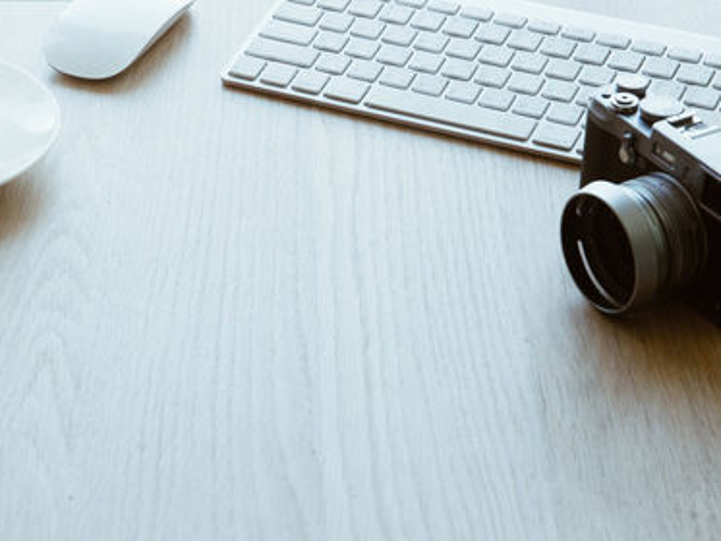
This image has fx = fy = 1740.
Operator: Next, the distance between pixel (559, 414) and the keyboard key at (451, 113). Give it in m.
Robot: 0.201 meters
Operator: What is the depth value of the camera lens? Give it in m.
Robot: 0.745 meters
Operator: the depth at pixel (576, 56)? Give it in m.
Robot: 0.912 meters
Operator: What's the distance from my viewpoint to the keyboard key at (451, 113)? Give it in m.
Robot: 0.882 meters
